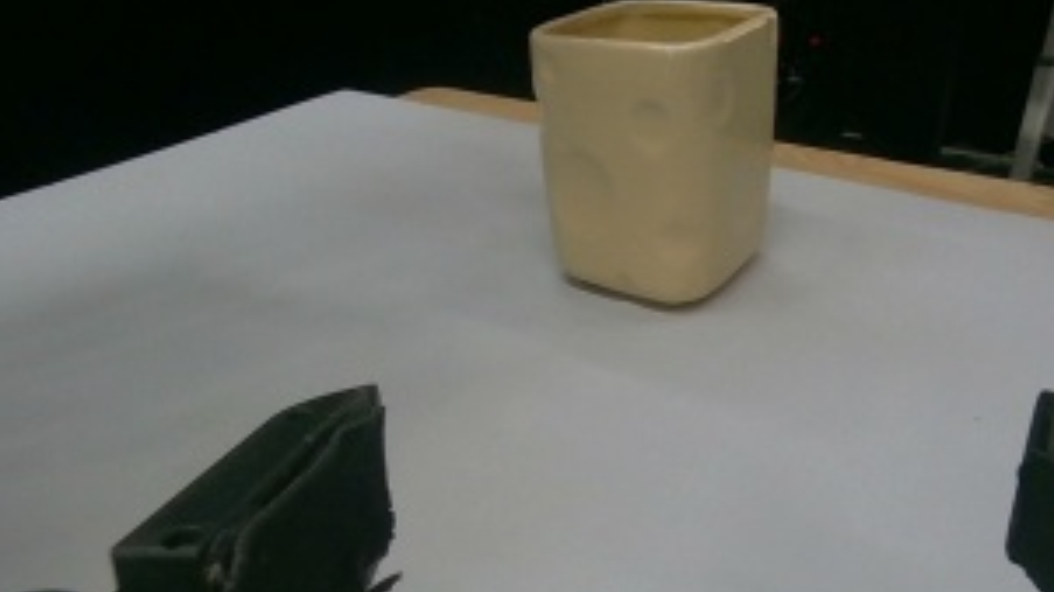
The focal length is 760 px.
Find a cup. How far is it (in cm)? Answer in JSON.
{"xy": [656, 145], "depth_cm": 28.8}
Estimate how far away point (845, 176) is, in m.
0.491
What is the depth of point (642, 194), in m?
0.303
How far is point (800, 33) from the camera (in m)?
1.766
